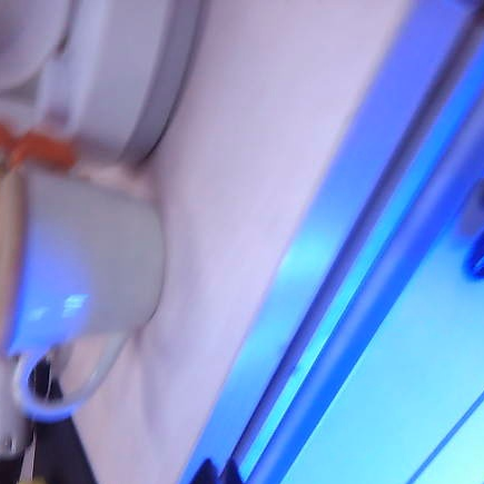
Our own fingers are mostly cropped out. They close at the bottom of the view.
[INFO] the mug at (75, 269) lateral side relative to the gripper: Left
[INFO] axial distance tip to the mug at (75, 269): 147 mm
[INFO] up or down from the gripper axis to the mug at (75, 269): Down
